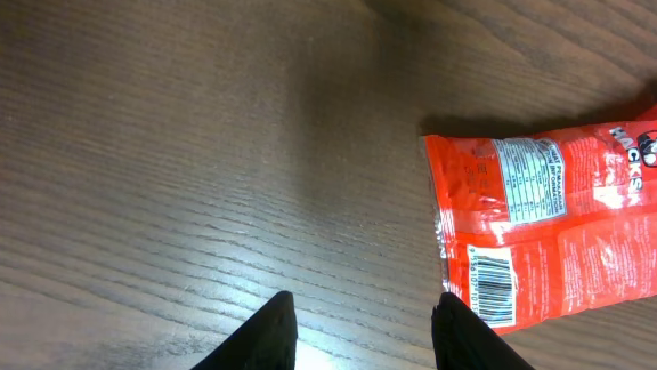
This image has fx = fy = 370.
Which is closest to the pincers, the white barcode label seen at (492,276) or the red snack bag seen at (566,201)? -> the white barcode label
